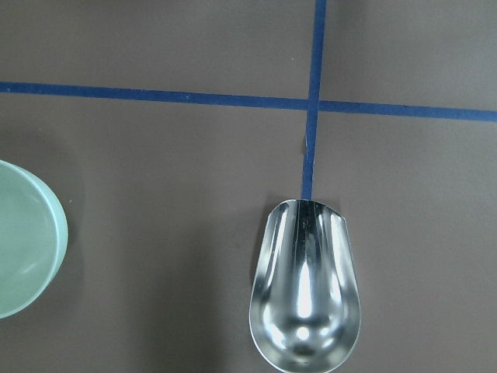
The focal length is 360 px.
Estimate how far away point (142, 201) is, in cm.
34.1
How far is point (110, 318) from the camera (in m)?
0.35
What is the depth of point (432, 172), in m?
0.34
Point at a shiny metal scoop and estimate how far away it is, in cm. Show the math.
Pixel: (304, 318)
Edge pixels: (253, 286), (356, 286)
Span in the image = 356 − 253 = 103 px
True span ≈ 9.2 cm
Distance = focal length × true span ÷ span in the image = 360 × 9.2 ÷ 103 = 32.2 cm
